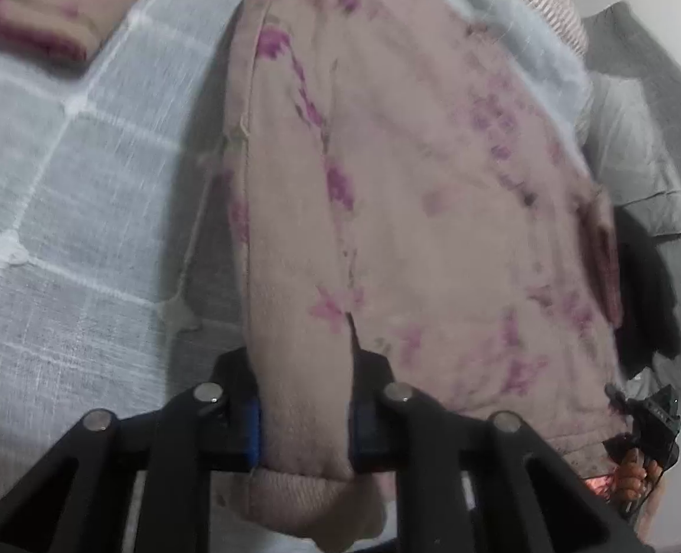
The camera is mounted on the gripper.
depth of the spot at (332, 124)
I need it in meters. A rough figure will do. 0.16 meters
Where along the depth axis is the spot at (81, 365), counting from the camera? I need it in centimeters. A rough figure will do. 10 centimeters
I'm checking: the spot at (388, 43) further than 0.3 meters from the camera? No
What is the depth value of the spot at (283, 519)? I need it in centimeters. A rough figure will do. 7 centimeters
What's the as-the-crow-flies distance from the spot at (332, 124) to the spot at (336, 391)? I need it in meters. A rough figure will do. 0.12 meters
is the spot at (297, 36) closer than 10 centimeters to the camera No
